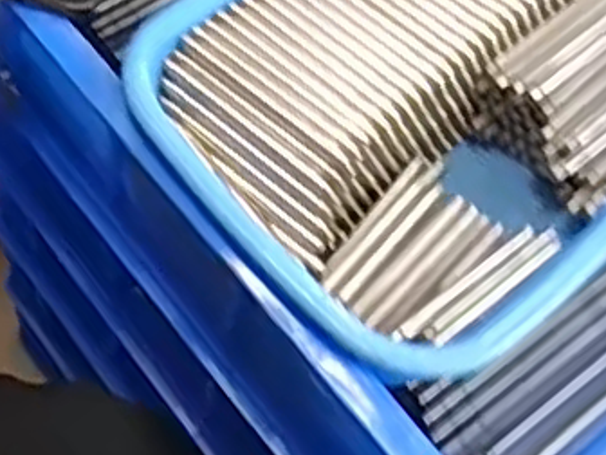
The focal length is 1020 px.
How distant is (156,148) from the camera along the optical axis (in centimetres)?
43.3

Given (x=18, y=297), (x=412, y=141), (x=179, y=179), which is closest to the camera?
(x=179, y=179)

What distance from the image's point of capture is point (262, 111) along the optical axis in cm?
46.0

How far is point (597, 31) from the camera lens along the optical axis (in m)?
0.513

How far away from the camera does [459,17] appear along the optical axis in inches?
19.78

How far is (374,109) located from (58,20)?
0.150 metres

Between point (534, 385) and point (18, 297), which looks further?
point (18, 297)

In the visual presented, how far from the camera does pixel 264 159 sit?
1.495 ft

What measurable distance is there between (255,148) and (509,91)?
0.130 meters

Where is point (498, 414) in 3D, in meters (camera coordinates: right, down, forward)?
(0.083, 0.079, 0.459)

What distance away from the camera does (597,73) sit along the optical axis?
503 millimetres

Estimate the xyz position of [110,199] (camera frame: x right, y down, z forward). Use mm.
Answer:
(-99, -14, 520)

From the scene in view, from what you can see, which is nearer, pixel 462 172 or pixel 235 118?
pixel 235 118

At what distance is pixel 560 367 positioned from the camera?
474 mm

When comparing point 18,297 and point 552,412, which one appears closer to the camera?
point 552,412

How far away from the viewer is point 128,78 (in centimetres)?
42.7

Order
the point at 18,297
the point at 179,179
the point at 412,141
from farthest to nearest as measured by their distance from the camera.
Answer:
the point at 18,297 > the point at 412,141 > the point at 179,179

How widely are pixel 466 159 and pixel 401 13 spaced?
0.083 m

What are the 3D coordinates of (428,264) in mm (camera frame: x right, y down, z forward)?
(54, 16, 458)

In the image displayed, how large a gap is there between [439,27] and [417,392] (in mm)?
173

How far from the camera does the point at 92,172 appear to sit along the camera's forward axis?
0.516 meters

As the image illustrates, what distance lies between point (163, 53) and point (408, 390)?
0.598 feet

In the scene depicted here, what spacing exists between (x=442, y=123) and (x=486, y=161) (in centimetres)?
3.9
